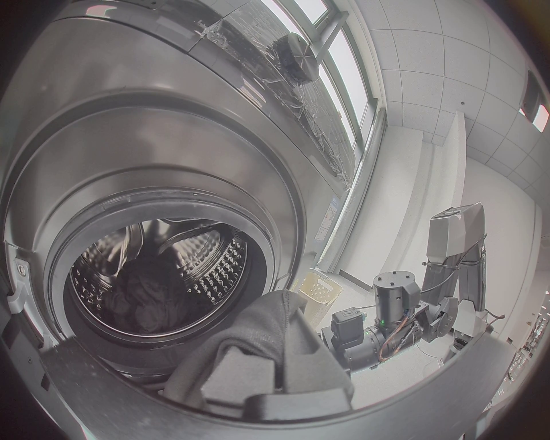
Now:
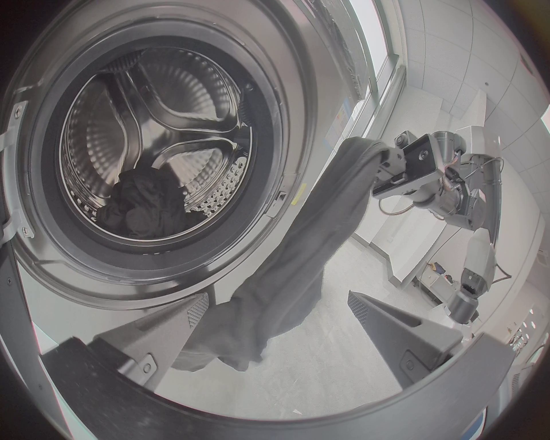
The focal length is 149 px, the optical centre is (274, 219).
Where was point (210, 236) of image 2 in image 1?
[213, 330]
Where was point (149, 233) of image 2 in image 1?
[158, 326]
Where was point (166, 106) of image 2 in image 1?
hidden
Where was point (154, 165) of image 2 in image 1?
[157, 253]
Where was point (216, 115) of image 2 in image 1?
hidden
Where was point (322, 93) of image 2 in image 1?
[310, 209]
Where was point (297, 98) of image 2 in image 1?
[286, 224]
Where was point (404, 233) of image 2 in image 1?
[405, 271]
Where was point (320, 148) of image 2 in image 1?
[311, 248]
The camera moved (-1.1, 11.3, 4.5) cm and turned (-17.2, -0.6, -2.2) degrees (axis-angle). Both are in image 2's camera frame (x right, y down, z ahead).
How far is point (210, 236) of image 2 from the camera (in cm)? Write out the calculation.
Match in image 1: (213, 330)
Lens distortion: too large to triangulate
Depth ≈ 27.4 cm
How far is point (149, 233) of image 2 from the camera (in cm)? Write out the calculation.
Match in image 1: (158, 326)
Lens distortion: too large to triangulate
Depth ≈ 22.6 cm
